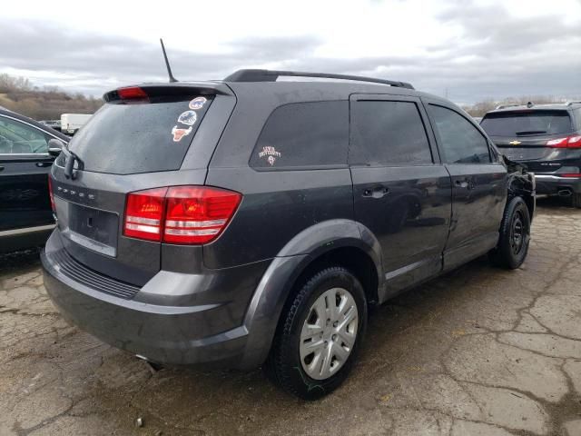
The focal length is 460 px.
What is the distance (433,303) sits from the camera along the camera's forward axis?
3.77 meters

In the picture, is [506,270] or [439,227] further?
[506,270]

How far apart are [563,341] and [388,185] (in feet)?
5.48

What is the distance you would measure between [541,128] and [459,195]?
491 centimetres

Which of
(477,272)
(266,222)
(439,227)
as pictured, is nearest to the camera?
(266,222)

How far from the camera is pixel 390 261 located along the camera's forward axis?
2.86 metres

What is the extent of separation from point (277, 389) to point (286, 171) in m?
1.25

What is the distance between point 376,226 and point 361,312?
0.51 metres

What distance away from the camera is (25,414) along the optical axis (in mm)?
2385

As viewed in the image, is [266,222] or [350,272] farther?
[350,272]

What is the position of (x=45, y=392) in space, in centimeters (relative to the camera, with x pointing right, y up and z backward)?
(-138, -98, -258)

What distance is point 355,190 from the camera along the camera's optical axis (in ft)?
8.32

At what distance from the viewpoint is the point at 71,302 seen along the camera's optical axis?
2.32m

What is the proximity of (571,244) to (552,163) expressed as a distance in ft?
6.98

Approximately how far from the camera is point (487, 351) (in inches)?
118

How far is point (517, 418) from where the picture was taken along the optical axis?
233 cm

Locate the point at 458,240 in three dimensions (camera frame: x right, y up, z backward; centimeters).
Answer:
(130, -17, -354)

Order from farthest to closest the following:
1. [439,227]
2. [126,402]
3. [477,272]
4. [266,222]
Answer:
[477,272], [439,227], [126,402], [266,222]

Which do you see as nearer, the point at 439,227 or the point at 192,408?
the point at 192,408

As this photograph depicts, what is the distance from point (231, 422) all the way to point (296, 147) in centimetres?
143

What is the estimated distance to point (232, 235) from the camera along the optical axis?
198 cm

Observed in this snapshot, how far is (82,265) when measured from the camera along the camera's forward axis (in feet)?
7.85

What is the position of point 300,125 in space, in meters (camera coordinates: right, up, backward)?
(0.05, 0.48, -2.41)
